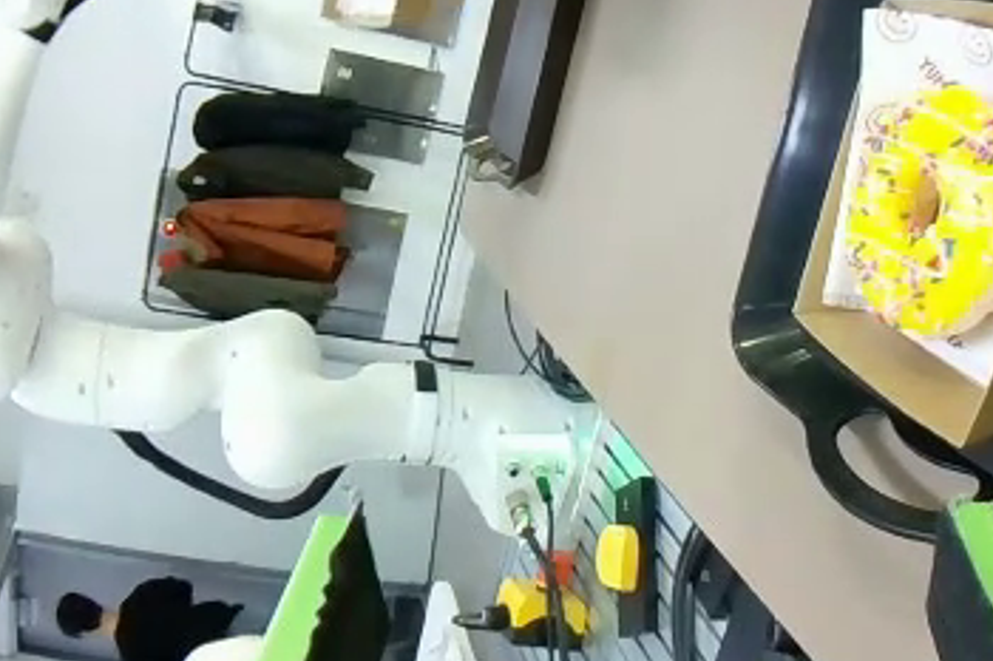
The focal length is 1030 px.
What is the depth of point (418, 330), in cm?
462.9
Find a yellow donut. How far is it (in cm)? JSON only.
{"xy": [943, 219], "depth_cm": 36.1}
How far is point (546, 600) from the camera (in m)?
1.04
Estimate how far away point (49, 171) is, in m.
3.91
